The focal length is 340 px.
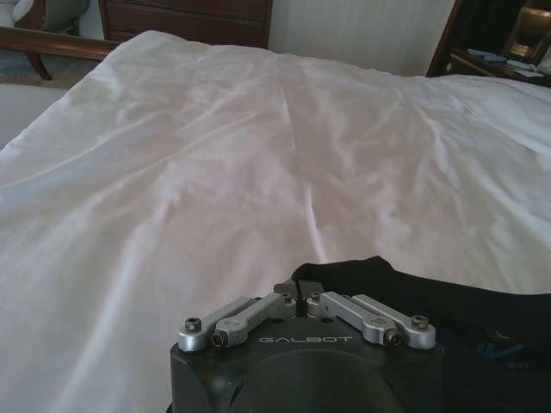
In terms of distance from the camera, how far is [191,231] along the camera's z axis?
388mm

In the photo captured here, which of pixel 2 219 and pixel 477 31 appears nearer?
pixel 2 219

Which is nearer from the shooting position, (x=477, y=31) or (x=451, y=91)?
(x=451, y=91)

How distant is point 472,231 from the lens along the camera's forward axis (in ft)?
1.553

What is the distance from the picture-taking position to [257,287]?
0.341 meters

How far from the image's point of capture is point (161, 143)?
543 mm

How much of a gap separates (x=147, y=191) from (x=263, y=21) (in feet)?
7.342

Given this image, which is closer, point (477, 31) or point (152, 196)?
point (152, 196)

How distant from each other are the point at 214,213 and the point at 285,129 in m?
0.276

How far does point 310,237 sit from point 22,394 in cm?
29.5

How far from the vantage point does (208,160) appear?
512mm

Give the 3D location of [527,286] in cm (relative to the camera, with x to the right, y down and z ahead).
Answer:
(29.7, 8.9, 40.0)

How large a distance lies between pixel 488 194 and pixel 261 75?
589 mm

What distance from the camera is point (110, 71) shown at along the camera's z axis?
73.4 cm

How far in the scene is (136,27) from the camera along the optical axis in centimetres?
222.8

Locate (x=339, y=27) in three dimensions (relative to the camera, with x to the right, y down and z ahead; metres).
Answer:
(0.511, -1.502, 2.747)

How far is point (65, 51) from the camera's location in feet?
3.393

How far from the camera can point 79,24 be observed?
248.9cm

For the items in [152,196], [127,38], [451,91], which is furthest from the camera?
[127,38]

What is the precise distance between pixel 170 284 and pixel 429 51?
10.823 feet

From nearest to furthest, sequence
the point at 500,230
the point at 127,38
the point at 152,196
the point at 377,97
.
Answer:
the point at 152,196, the point at 500,230, the point at 377,97, the point at 127,38

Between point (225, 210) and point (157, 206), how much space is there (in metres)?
0.083

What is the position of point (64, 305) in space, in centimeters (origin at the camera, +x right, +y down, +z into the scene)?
(-18.5, 8.1, 29.2)
